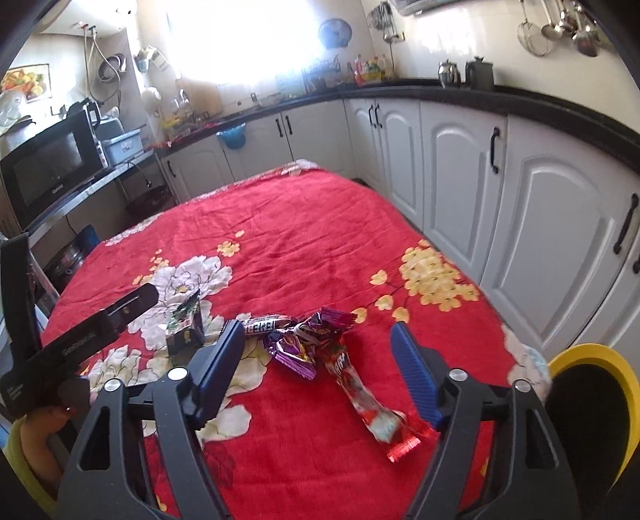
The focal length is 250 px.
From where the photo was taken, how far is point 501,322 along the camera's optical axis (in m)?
0.17

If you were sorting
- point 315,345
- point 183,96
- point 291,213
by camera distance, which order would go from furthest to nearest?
point 183,96, point 291,213, point 315,345

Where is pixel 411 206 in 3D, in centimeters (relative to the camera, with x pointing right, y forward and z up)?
(43.7, 107.7, 26.5)

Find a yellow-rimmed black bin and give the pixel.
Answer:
[588, 404]

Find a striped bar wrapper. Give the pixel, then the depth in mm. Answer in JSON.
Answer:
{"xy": [263, 324], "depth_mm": 210}

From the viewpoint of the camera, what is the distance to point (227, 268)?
0.31 meters

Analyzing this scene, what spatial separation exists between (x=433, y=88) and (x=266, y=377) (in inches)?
32.52

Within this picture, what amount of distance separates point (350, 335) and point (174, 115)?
2.11 meters

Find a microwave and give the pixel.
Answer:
(52, 164)

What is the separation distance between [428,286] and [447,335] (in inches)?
2.11

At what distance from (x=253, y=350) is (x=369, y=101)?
126.0 cm

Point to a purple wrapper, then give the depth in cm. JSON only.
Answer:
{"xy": [298, 348], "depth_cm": 19.0}

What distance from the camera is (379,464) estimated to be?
0.12 m

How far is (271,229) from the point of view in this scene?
1.197 feet

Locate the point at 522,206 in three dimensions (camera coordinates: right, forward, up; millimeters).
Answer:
(503, 435, 139)

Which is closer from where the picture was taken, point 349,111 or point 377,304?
point 377,304

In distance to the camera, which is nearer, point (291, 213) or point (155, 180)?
point (291, 213)

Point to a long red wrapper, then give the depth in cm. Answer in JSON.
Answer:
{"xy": [368, 404], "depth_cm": 14.1}

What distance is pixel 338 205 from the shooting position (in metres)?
0.37

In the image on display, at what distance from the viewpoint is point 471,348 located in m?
0.16

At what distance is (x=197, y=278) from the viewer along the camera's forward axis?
0.31 metres

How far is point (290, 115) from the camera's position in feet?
4.34
